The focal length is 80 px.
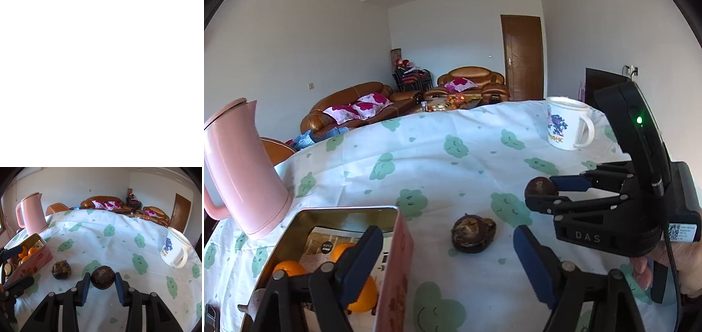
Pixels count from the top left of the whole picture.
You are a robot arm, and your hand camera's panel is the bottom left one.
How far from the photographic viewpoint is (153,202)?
247.8 centimetres

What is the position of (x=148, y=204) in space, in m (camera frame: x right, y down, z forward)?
(2.304, -2.481, 2.793)

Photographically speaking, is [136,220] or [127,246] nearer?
[127,246]

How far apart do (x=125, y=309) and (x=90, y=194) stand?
3.117m

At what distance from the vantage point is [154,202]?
2.442 m

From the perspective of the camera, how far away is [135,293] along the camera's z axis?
2.71 inches

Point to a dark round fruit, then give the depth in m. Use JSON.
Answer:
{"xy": [102, 277], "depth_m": 0.108}

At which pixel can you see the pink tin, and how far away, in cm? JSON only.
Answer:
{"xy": [38, 259], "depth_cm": 14.1}

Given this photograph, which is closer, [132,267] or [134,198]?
[132,267]

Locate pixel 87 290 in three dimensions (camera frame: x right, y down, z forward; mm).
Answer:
(-19, 47, 93)

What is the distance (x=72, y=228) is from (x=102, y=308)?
314 mm

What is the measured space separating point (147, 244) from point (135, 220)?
110 millimetres

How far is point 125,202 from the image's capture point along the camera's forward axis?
11.168ft

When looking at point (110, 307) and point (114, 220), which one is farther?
point (114, 220)

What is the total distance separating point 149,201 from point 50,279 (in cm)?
438.9

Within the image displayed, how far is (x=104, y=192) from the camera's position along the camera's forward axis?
2.439 meters

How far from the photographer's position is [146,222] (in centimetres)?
26.3

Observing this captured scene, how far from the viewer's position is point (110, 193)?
2626 millimetres

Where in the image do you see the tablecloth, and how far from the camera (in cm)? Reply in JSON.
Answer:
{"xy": [113, 243], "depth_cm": 23.5}

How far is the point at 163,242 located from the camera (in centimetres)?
23.0
